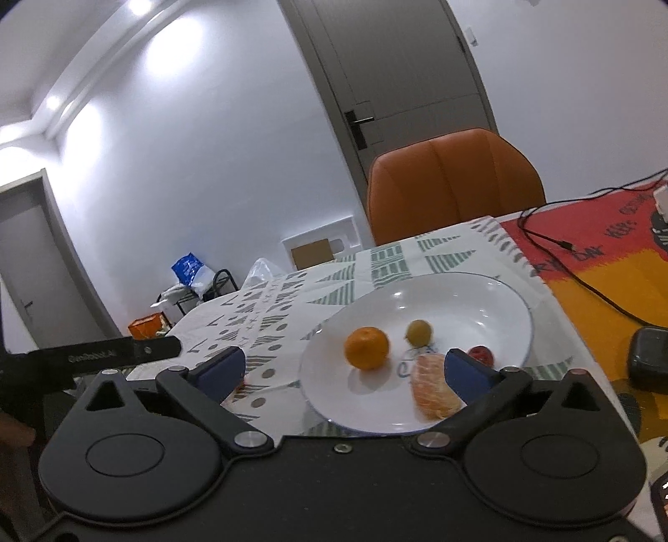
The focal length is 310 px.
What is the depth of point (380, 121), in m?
1.539
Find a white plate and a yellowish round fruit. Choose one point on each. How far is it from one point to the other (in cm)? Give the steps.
White plate: pixel (493, 300), depth ≈ 26.5 cm
Yellowish round fruit: pixel (418, 332), depth ≈ 28.3 cm
Gap across the image ≈ 7.4 cm
Depth gap = 28.3 - 26.5 = 1.8 cm
Distance = √(gap across the image² + depth gap²) = √(7.4² + 1.8²) = 7.6 cm
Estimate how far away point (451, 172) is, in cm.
76.2
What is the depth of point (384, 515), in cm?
3.8
